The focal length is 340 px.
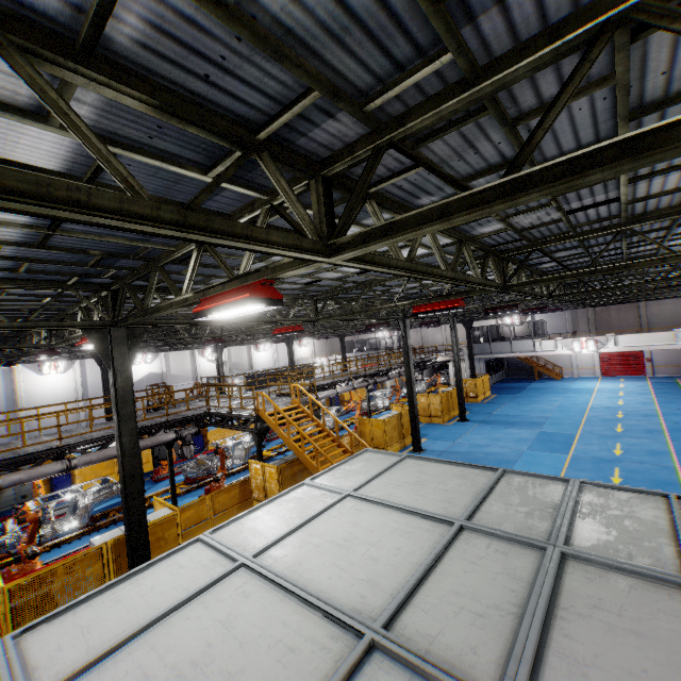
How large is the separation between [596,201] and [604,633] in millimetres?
6835

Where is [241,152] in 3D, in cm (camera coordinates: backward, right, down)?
(-340, -99, -188)

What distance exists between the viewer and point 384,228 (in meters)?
3.55

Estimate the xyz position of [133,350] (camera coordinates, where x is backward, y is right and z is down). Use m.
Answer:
(-9.24, -5.62, 0.27)

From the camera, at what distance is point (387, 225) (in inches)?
138

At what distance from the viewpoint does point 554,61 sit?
263 centimetres

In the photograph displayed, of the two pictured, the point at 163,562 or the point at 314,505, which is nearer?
the point at 163,562

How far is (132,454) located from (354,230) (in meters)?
7.96

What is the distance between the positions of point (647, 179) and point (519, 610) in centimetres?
669

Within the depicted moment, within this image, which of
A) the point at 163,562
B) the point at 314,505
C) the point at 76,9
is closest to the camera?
the point at 76,9

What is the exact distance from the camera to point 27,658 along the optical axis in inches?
121

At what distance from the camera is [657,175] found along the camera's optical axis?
532 centimetres

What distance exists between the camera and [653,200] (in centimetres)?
678

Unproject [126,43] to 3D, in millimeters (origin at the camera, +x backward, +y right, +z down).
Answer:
(-2301, -1449, -2010)

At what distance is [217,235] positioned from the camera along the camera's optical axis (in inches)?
116

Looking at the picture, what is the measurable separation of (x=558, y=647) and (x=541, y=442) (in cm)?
2032

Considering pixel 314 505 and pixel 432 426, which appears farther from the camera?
pixel 432 426

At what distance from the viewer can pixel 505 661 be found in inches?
102

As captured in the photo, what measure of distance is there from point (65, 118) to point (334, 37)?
190 centimetres

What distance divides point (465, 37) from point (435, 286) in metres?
13.6

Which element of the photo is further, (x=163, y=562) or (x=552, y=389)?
(x=552, y=389)

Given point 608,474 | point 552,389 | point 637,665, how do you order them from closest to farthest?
1. point 637,665
2. point 608,474
3. point 552,389

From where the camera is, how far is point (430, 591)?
3.36 metres
